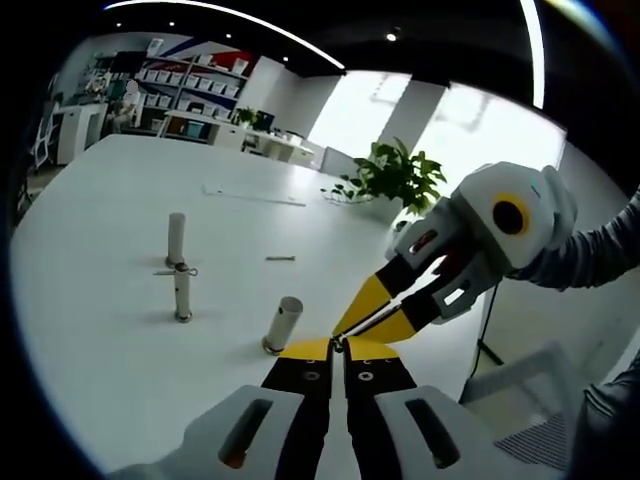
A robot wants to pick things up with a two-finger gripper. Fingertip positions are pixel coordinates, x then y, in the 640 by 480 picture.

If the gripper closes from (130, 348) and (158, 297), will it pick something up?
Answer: No

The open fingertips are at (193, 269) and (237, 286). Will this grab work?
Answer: No

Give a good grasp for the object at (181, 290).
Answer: [[163, 292], [200, 294]]

